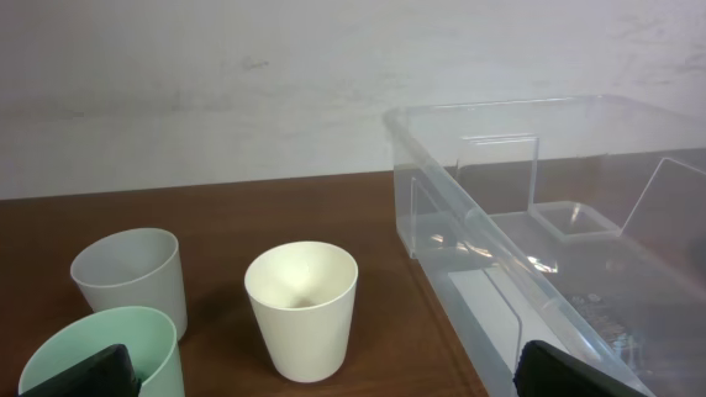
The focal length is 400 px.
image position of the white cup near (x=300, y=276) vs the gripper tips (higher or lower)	higher
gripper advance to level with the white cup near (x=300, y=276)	0.19m
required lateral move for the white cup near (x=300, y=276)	left
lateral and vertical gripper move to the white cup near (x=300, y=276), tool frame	0.02m to the left, then 0.10m down
